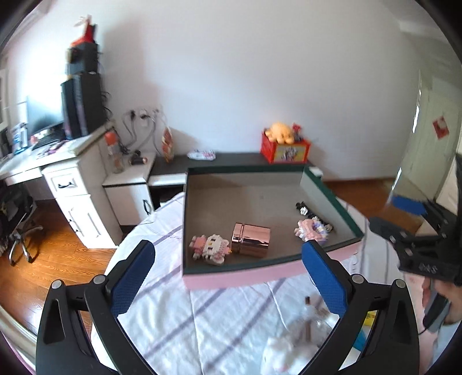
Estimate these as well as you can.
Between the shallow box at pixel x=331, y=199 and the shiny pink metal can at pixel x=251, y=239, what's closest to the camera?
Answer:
The shiny pink metal can
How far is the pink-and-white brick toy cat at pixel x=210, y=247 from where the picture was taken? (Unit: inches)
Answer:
9.5 inches
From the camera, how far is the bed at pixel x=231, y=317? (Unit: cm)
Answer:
18.1 centimeters
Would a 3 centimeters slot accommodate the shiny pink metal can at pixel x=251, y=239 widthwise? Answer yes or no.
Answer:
No
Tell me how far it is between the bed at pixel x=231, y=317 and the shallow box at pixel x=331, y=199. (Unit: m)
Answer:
0.277 meters
